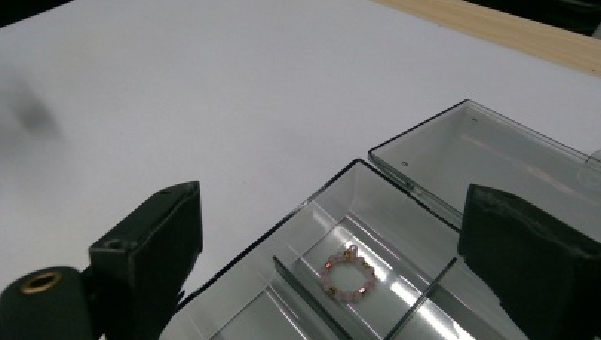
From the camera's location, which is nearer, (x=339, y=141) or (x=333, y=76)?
(x=339, y=141)

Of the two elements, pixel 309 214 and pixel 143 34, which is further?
pixel 143 34

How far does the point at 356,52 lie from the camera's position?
0.287 metres

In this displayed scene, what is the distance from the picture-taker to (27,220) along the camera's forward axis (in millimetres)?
216

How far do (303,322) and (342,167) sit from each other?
0.322 feet

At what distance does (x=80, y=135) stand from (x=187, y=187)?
0.775 ft

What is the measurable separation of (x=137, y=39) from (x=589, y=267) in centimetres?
40.6

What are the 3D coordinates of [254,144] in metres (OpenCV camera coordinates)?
(-0.033, -0.018, 0.234)

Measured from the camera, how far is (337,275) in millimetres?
169

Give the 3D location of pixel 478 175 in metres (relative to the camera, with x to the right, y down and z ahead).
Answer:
(0.109, 0.004, 0.197)

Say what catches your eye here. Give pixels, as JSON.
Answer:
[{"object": "small pink bead ring", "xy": [347, 276]}]

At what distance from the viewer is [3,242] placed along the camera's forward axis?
0.208 m

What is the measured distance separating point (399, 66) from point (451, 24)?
5.13 inches

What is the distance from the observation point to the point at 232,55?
30.8cm

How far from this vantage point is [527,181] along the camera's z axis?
192 millimetres

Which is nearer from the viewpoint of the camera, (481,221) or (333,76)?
(481,221)

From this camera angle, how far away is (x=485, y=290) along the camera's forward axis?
0.156 meters

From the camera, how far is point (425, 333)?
14.9 cm
